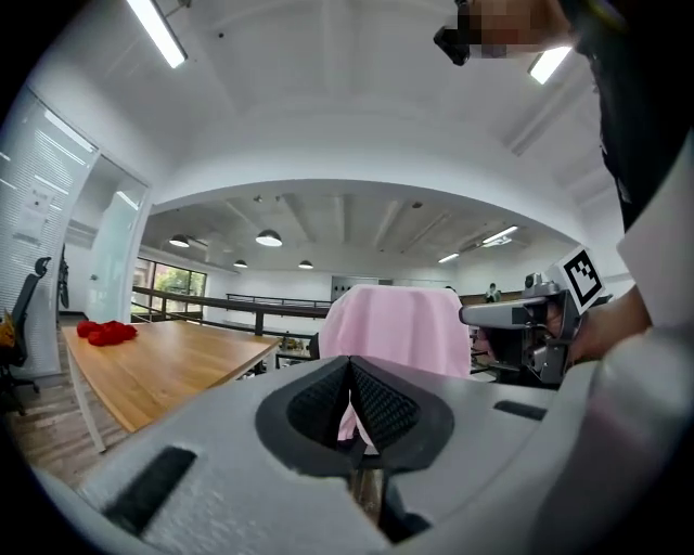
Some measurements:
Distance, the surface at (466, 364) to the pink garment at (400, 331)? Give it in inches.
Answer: 8 in.
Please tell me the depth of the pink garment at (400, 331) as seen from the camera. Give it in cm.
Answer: 35 cm.
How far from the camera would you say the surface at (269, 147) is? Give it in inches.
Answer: 60 in.
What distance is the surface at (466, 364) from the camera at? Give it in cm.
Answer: 34 cm.
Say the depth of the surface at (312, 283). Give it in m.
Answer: 7.85 m.
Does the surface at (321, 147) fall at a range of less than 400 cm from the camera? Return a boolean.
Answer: True
